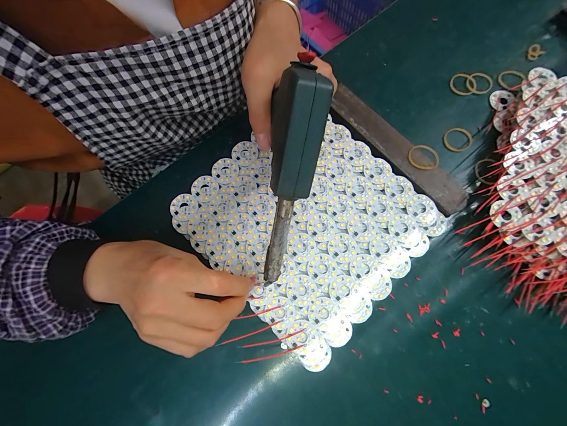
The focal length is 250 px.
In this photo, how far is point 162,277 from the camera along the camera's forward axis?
0.181 m

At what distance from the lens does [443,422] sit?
23.0cm

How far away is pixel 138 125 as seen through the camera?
22.0cm

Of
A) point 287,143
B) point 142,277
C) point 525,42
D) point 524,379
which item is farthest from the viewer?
point 525,42

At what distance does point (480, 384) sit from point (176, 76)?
1.301ft

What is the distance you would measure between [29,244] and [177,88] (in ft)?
0.616

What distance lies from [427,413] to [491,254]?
16.4 cm

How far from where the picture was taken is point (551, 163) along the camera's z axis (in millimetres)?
259

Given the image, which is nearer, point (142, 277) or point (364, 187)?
point (142, 277)

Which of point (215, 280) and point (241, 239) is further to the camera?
point (241, 239)

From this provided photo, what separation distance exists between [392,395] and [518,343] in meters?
0.135

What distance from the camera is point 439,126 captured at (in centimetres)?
30.2

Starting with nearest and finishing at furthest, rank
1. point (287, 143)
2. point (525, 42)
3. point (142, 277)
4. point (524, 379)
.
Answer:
point (287, 143)
point (142, 277)
point (524, 379)
point (525, 42)

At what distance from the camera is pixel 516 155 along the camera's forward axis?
265mm

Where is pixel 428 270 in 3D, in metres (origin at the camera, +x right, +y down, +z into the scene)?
(0.158, 0.062, 0.266)

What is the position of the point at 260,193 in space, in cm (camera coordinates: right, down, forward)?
(-2.6, -2.2, 27.8)

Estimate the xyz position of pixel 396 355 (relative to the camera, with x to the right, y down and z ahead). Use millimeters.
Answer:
(113, 142, 246)

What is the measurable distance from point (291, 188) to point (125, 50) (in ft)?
0.509

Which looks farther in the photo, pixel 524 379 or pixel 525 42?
pixel 525 42

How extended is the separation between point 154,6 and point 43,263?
22.5 cm

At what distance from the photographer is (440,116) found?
30.5cm

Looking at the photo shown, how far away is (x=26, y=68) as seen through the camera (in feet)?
0.514

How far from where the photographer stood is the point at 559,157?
25.9cm
